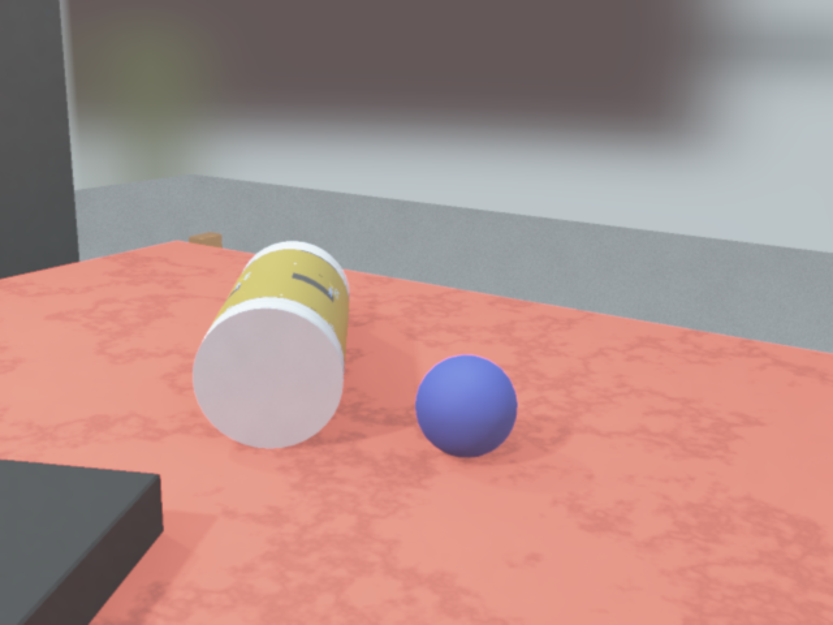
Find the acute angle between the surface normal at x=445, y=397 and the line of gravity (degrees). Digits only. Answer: 62
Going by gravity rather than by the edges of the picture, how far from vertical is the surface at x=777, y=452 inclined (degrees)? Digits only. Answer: 90
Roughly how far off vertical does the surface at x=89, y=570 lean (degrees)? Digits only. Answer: 0
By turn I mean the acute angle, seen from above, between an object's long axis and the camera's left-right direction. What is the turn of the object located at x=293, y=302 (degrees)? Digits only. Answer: 87
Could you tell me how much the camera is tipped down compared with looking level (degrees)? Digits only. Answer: 16
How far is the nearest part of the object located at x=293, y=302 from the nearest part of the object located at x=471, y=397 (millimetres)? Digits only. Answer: 29
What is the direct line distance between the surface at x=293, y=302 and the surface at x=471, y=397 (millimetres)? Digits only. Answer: 79
